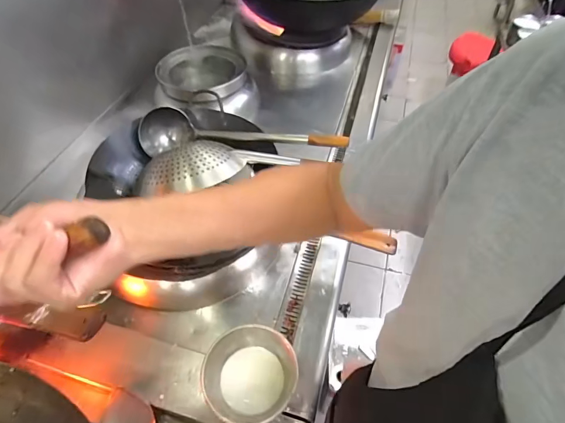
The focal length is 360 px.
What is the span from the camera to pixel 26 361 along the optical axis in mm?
700

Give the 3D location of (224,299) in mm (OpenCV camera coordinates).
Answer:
(-142, 214, 872)

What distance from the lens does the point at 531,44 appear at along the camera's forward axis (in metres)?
0.217

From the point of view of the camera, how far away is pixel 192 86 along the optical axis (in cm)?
117.4

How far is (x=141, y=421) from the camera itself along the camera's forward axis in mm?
662

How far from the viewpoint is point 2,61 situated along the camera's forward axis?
1.116m

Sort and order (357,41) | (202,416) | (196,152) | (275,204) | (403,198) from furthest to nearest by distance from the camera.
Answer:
(357,41) → (196,152) → (202,416) → (275,204) → (403,198)

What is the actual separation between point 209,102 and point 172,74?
0.507ft

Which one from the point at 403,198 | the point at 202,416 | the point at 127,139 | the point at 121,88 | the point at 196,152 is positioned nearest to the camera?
the point at 403,198

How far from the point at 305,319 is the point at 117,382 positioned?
0.392 m

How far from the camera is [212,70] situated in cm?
125.6

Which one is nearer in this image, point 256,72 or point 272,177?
point 272,177

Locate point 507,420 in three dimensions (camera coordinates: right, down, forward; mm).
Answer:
(129, 120, 205)

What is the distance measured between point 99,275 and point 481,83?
0.322 m

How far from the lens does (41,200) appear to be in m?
1.013

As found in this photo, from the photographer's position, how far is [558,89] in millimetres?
197

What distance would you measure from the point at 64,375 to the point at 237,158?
0.573 m

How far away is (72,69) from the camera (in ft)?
4.118

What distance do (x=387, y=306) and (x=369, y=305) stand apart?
3.04 inches

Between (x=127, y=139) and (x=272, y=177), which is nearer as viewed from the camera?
(x=272, y=177)

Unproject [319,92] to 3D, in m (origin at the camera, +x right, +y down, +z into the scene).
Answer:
(0.152, -0.498, 1.493)

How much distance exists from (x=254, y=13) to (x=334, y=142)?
2.708 ft

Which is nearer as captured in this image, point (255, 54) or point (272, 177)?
point (272, 177)
